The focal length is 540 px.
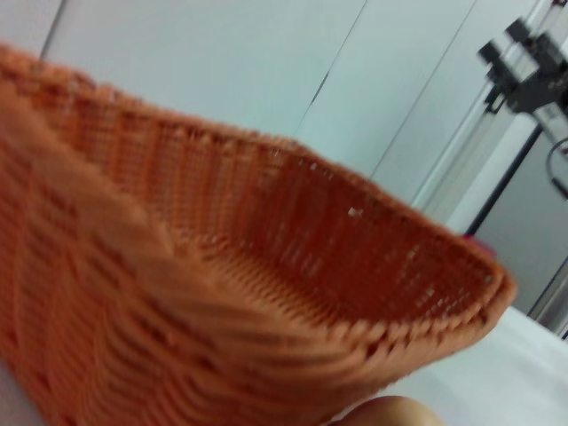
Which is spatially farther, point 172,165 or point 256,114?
point 256,114

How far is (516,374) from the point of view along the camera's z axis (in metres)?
0.57

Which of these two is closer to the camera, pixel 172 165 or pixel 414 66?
pixel 172 165

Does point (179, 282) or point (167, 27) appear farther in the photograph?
point (167, 27)

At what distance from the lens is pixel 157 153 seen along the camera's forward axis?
1.194ft

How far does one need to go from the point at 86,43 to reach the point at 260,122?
0.805 ft

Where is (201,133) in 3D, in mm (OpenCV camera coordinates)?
(-54, -59, 387)

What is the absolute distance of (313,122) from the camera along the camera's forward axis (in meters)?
0.71

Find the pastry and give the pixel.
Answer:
[390, 413]

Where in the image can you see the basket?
(222, 266)

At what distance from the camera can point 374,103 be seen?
81.0 centimetres

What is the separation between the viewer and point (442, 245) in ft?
1.31

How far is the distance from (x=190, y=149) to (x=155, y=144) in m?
0.03

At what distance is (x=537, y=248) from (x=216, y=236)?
214.4 cm

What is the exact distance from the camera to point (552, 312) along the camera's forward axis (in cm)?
225.2

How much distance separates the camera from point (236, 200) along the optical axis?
0.45 metres

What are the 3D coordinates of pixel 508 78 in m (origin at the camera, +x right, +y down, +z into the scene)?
(0.261, -0.155, 0.617)

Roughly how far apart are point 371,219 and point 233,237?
0.12m

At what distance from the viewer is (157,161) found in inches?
14.45
